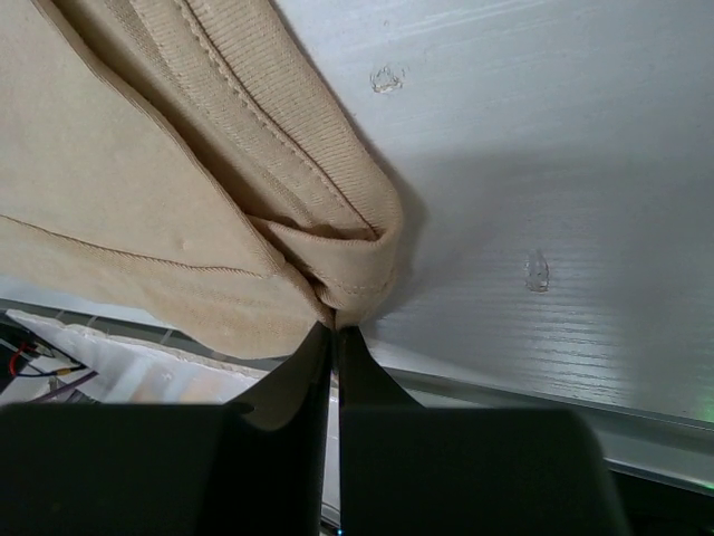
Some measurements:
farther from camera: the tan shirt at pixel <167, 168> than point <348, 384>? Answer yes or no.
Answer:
yes
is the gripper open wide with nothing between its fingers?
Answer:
No, the fingertips are closed together at the edge of the fabric.
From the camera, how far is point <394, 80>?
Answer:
Its depth is about 2.9 in.
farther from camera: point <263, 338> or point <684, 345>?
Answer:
Farther: point <263, 338>
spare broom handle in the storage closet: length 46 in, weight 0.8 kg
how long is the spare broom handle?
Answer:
46 in
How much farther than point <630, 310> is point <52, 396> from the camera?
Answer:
By about 15.5 in.
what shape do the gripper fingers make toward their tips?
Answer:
They taper to a narrow point where they meet.
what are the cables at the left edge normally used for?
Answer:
They normally carry power or signals between devices.
